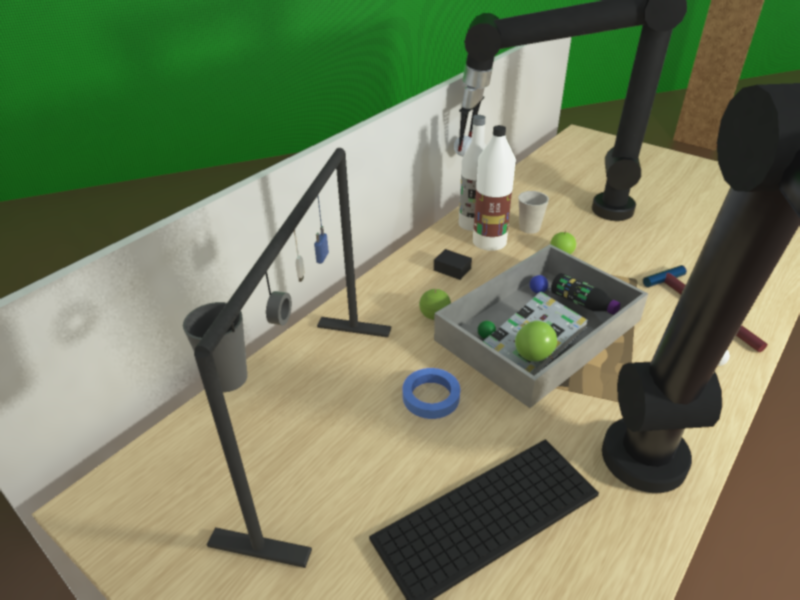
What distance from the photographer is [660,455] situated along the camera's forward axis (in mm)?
1005

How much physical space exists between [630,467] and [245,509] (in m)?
0.616

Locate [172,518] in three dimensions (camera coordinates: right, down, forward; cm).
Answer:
(-36.7, 35.3, 100.1)

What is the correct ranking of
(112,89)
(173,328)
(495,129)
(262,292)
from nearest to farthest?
(173,328), (262,292), (495,129), (112,89)

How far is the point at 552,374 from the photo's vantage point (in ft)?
3.831

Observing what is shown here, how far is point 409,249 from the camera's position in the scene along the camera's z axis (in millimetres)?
1601

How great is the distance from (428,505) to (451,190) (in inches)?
41.56

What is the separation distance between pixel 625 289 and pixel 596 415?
332 millimetres

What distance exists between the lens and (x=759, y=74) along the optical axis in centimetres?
429.4

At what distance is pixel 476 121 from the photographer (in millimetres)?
1504

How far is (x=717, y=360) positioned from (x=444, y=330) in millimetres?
547

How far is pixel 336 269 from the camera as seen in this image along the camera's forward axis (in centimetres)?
151.7

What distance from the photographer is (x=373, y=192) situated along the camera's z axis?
1.518 metres

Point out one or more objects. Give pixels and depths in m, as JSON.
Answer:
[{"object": "ball", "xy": [486, 329], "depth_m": 1.294}, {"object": "box", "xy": [452, 264], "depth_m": 1.486}]

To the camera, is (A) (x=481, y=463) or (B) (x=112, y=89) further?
(B) (x=112, y=89)

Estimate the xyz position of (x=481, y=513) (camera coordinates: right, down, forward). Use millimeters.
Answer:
(129, 337, 981)

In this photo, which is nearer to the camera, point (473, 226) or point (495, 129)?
point (495, 129)

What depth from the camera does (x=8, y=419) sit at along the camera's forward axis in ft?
3.207
